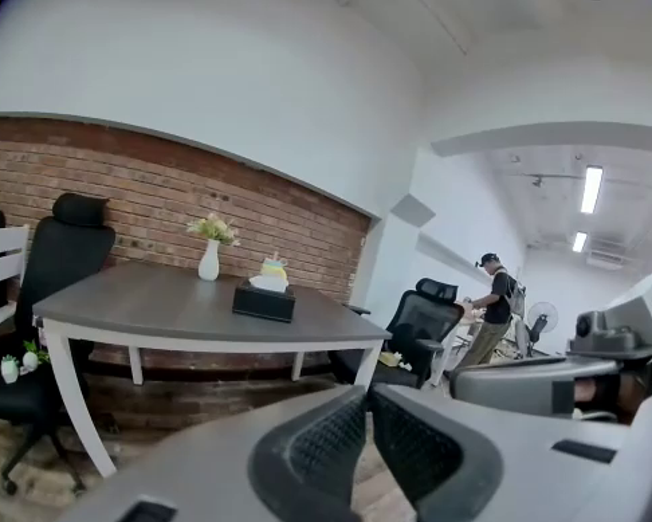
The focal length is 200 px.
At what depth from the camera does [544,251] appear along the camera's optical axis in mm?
3602

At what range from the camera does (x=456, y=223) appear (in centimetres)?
209.4

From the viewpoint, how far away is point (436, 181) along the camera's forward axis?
59.05 inches

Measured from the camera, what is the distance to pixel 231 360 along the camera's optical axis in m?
1.27

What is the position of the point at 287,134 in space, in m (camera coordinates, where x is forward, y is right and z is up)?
(1.150, -0.246, 0.751)

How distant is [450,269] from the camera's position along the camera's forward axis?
7.960 feet

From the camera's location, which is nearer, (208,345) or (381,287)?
(208,345)

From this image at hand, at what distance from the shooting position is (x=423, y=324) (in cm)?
129.0

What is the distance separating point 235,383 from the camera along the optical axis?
1.25m

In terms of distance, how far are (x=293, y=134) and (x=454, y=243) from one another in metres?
2.03

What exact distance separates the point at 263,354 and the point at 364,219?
4.303ft

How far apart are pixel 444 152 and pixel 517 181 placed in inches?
94.72

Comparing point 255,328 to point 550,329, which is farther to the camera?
point 550,329

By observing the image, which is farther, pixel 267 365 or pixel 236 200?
pixel 267 365

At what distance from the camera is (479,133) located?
3.449ft

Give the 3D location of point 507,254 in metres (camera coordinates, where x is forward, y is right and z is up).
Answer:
(3.241, 3.795, 0.271)

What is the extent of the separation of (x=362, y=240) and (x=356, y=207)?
318 mm
